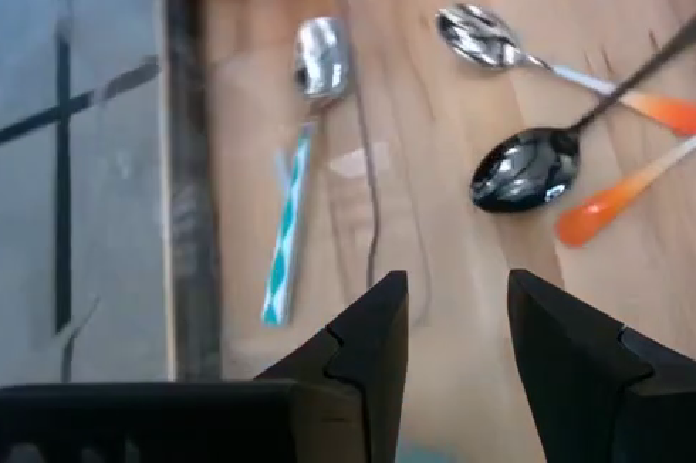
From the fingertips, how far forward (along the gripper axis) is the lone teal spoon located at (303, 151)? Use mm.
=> 207
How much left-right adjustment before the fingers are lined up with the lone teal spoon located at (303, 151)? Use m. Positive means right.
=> -0.087
